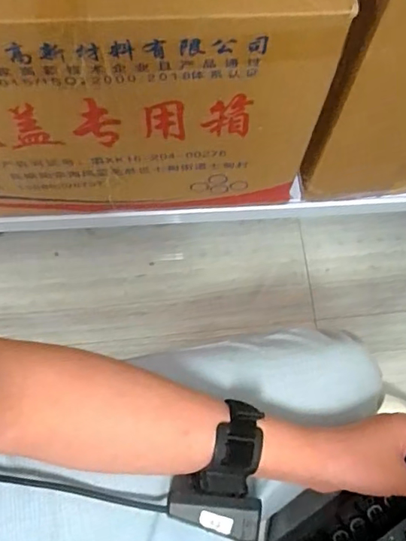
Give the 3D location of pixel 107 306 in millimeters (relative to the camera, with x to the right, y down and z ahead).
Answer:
(-182, 69, 1018)

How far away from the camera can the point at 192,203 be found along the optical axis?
0.894 m

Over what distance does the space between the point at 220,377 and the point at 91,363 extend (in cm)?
11.9

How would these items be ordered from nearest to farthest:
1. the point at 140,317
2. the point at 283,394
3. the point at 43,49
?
1. the point at 283,394
2. the point at 43,49
3. the point at 140,317

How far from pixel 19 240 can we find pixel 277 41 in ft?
2.335

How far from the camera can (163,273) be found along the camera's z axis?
1.049 m

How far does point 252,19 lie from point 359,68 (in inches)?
7.01

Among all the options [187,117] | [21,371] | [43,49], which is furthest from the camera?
[187,117]

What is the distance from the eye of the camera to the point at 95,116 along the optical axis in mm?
628

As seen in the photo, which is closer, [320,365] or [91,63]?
[320,365]

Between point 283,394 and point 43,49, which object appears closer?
point 283,394

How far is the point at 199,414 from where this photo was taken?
380 millimetres

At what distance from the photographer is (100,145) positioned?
0.691 m

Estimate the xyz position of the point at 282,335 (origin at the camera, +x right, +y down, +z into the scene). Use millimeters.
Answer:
(77, 62, 500)

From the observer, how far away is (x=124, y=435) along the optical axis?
1.209ft

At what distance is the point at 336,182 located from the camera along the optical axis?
0.875 metres

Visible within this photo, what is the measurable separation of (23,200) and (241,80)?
43.7 cm

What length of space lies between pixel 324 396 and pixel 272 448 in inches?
3.12

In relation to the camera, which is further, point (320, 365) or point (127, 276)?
point (127, 276)

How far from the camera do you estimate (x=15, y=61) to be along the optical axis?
531mm

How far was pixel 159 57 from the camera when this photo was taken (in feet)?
1.752

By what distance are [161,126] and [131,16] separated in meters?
0.182

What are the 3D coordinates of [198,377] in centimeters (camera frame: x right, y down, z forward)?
(-0.3, 8.9, 43.8)
